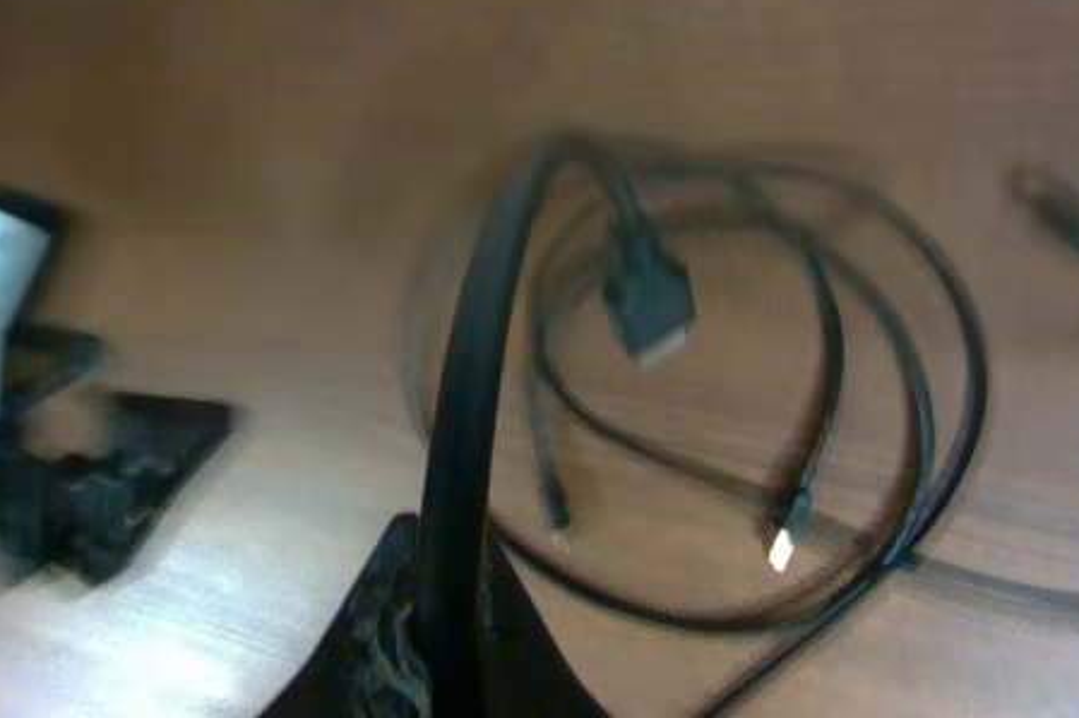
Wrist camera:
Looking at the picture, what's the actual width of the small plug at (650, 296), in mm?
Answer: Around 36 mm across.
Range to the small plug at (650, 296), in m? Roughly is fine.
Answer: The small plug at (650, 296) sits about 0.34 m away.
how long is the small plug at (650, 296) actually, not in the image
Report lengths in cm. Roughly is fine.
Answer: Best guess, 5 cm.
